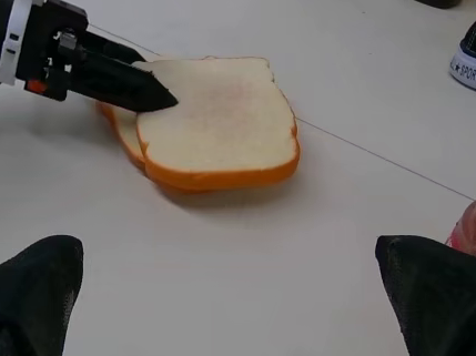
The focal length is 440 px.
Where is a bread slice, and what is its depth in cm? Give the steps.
Position in the image: (228, 138)
Endpoints: (136, 127), (294, 120)
Apparent span = sqrt((294 - 136)**2 + (127 - 120)**2) = 158 px
Physical span ~ 11.1 cm
Depth = focal length * physical span / apparent span = 440 * 11.1 / 158 = 30.9 cm
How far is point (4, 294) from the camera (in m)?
0.072
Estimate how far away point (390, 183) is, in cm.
29.9
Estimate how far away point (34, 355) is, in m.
0.070
